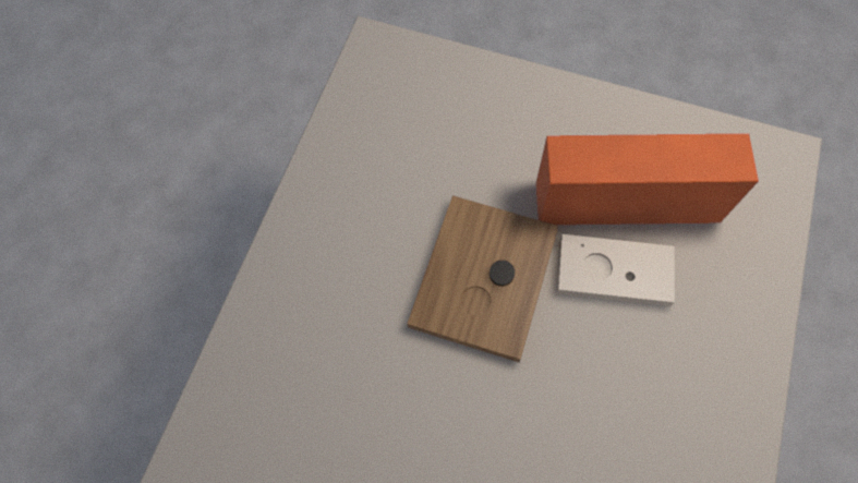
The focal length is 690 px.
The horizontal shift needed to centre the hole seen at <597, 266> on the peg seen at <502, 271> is 3.9 inches.
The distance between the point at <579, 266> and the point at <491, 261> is 3.6 inches.
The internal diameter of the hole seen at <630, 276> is 0.4 inches.
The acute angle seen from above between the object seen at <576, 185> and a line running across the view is 0°.
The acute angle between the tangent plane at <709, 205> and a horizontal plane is 90°.
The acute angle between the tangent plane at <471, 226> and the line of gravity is 90°.
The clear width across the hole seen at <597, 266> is 1.2 inches.
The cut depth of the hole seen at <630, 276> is 0.5 inches.
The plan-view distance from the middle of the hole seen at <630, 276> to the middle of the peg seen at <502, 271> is 5.2 inches.
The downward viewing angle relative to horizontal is 69°.
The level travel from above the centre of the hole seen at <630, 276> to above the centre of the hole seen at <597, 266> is 1.3 inches.
